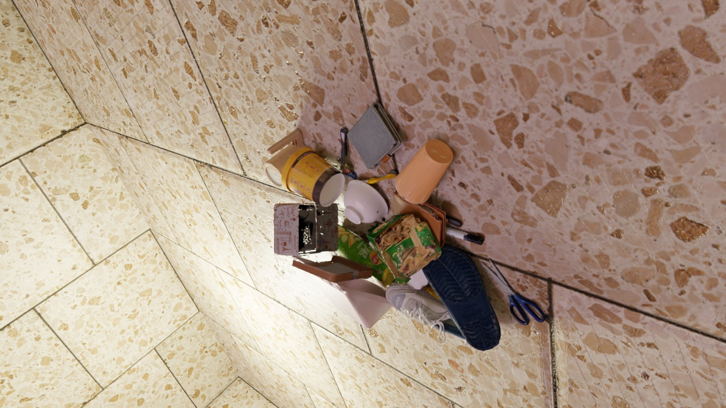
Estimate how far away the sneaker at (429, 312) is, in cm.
122.2
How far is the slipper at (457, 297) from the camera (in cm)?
113.8
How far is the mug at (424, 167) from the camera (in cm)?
100.0
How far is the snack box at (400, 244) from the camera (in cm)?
110.0
